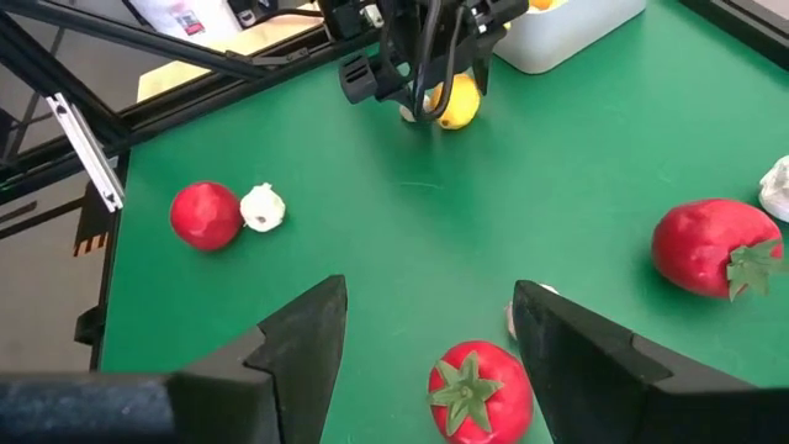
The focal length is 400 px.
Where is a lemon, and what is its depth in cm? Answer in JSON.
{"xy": [459, 115], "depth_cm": 41.4}
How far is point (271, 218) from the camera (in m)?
0.405
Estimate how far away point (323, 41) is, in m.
0.578
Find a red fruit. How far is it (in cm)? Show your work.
Position in the image: (206, 221)
Edge pixels: (181, 190), (231, 240)
Size in the image = sqrt((231 - 181)^2 + (240 - 190)^2) = 71 px
Actual size: about 6.8 cm
Distance from the camera = focal length * actual size / size in the image = 400 * 6.8 / 71 = 38.3 cm
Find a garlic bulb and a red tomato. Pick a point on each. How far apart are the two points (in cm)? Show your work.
Garlic bulb: pixel (261, 202), depth: about 40.1 cm
Red tomato: pixel (708, 227), depth: about 25.4 cm
Gap in the image plane: about 33.6 cm
Depth gap = 40.1 - 25.4 = 14.7 cm
Total distance = sqrt(gap in the image plane^2 + depth gap^2) = sqrt(33.6^2 + 14.7^2) = 36.7 cm
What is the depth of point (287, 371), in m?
0.062
